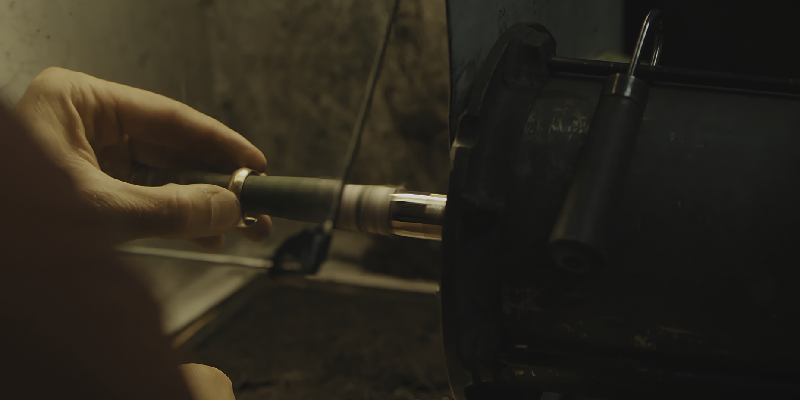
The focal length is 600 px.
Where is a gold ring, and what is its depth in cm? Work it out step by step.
Pixel: (238, 192)
Edge pixels: (239, 168), (246, 227)
Size in pixels = sqrt((246 - 239)**2 + (227 - 168)**2) = 59 px
Physical size ~ 2.3 cm
Depth = focal length * physical size / size in pixels = 600 * 2.3 / 59 = 23.4 cm
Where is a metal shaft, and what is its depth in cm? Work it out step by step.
Pixel: (320, 200)
Edge pixels: (137, 176), (443, 218)
Size in pixels = sqrt((443 - 137)**2 + (218 - 176)**2) = 309 px
Physical size ~ 12.0 cm
Depth = focal length * physical size / size in pixels = 600 * 12.0 / 309 = 23.3 cm
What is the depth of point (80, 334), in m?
0.12
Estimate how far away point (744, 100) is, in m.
0.18
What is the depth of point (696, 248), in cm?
16.9
